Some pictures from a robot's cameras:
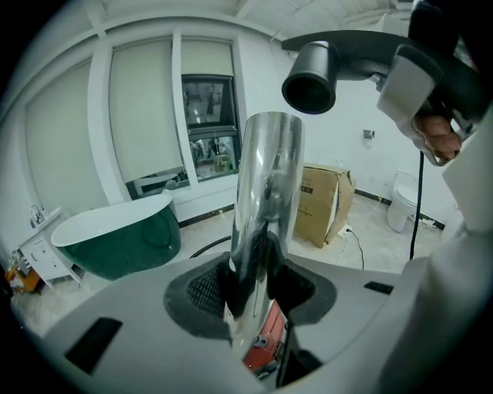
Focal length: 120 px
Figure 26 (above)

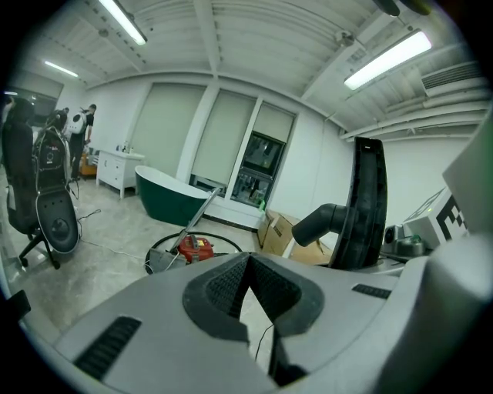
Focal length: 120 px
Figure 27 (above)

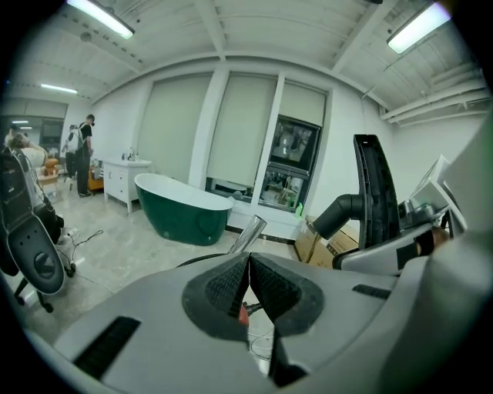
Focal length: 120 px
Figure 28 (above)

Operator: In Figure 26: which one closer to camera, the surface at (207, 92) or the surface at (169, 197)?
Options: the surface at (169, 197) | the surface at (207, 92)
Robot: the surface at (169, 197)
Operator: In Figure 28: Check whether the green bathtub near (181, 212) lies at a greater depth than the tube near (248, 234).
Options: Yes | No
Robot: Yes
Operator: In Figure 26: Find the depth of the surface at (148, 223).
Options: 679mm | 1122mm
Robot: 679mm
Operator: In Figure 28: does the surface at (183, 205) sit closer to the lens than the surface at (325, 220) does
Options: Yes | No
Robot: No
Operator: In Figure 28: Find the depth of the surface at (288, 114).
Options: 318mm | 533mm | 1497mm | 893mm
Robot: 1497mm
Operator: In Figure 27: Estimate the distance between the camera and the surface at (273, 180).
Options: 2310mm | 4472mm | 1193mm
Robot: 2310mm
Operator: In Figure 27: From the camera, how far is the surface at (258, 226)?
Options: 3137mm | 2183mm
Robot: 2183mm
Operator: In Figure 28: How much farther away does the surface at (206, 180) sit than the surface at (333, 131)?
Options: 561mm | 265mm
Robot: 561mm
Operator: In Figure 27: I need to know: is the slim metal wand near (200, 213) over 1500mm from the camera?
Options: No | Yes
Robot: No
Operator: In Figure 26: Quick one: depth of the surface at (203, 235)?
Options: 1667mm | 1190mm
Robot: 1190mm
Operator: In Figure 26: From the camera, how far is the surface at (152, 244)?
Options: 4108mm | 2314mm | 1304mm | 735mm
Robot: 735mm
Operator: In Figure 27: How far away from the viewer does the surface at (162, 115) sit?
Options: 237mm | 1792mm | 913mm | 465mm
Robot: 1792mm
